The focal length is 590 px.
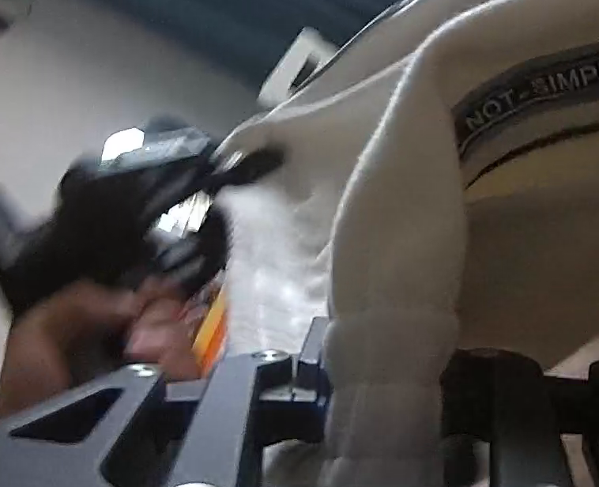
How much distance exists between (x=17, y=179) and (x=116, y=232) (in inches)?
64.47

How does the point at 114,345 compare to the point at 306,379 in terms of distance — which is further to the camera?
the point at 114,345

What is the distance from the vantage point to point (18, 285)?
1.047 feet

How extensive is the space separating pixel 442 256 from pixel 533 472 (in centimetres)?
3.9

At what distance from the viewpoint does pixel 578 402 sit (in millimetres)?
84

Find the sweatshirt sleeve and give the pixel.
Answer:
(597, 16)

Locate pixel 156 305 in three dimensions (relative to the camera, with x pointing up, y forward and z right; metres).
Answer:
(-0.036, 0.332, -0.083)

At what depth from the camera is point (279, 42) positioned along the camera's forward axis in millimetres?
2072

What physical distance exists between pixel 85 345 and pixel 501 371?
269mm

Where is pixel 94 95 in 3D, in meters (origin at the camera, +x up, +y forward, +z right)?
(0.526, 2.032, -0.763)

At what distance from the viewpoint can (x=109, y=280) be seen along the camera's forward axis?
0.338 metres

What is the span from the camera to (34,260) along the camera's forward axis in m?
0.322

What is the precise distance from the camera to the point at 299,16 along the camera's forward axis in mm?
1966

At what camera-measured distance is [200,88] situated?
2.220 m

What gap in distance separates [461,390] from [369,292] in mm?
22

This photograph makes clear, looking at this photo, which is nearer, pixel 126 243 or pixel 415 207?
pixel 415 207

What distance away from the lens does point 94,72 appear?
2.093 m

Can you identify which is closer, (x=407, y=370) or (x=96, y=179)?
(x=407, y=370)
